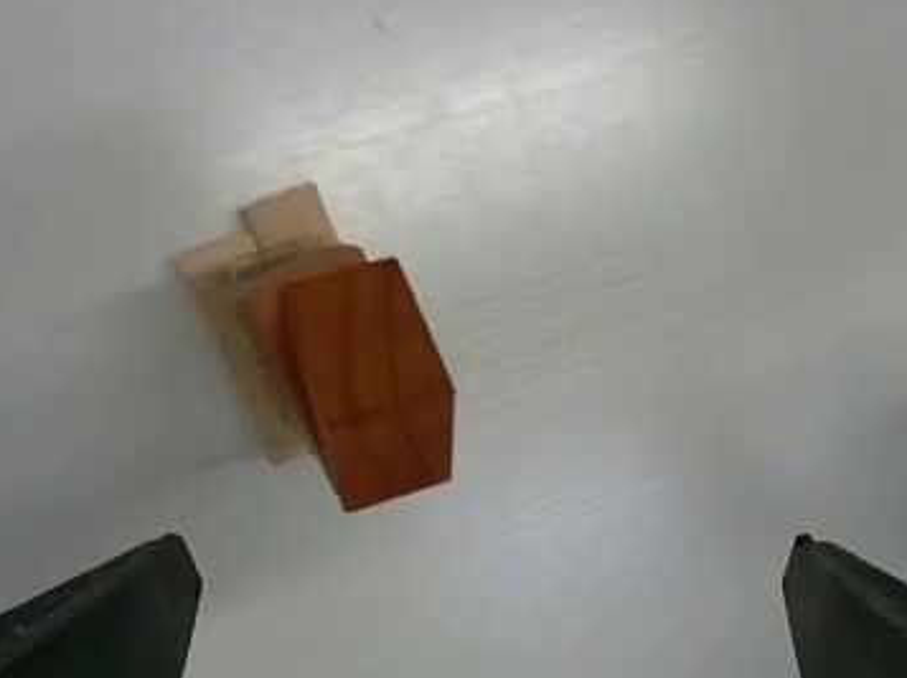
[INFO] the reddish-brown block at column 372, row 382 width (real): 3.5 centimeters
[INFO] length (the reddish-brown block at column 372, row 382): 5.8 centimeters
